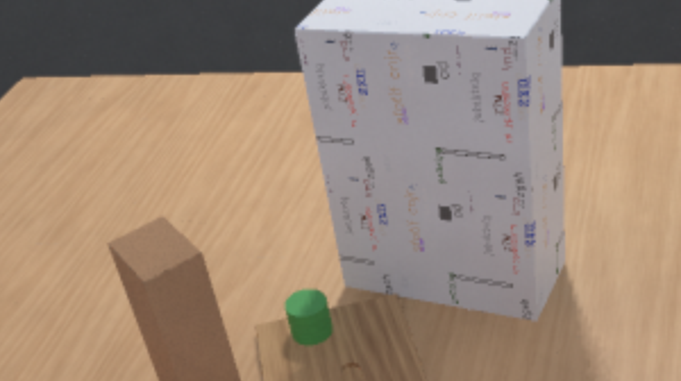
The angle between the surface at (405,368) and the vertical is 90 degrees.
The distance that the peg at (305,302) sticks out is 0.030 m.
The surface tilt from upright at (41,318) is 90 degrees.
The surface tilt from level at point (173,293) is 90 degrees.
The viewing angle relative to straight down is 57 degrees.
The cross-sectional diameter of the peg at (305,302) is 0.033 m.
